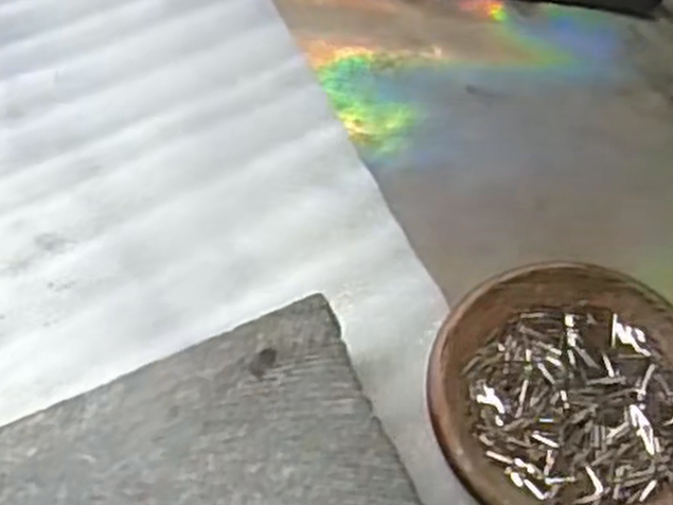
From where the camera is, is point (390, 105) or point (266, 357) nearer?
point (266, 357)

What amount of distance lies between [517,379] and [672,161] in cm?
15.5

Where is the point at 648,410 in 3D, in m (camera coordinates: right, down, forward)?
(0.120, 0.061, 0.328)

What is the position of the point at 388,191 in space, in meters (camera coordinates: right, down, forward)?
(0.024, -0.028, 0.383)

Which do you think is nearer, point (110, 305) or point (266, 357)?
point (266, 357)

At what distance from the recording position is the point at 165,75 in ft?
1.351

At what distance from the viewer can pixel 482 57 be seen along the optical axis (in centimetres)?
43.8

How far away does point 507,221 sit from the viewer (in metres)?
0.383

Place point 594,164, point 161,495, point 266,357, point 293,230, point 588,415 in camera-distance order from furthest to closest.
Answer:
1. point 594,164
2. point 293,230
3. point 588,415
4. point 266,357
5. point 161,495

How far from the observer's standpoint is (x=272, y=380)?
269 millimetres

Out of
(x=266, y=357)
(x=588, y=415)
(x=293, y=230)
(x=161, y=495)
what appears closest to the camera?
(x=161, y=495)

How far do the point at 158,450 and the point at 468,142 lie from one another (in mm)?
222

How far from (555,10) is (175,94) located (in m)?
0.212

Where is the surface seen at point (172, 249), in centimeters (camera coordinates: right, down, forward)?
(-6.9, -0.1, 35.8)

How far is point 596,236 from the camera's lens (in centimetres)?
38.4

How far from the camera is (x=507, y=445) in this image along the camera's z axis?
0.315 metres

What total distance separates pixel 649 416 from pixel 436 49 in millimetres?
214

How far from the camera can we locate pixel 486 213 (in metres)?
0.383

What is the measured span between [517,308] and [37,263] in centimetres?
19.8

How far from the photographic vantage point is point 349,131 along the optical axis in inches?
15.81

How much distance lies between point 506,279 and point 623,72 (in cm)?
15.6

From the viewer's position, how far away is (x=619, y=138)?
0.417 m

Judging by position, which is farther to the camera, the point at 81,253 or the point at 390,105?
the point at 390,105
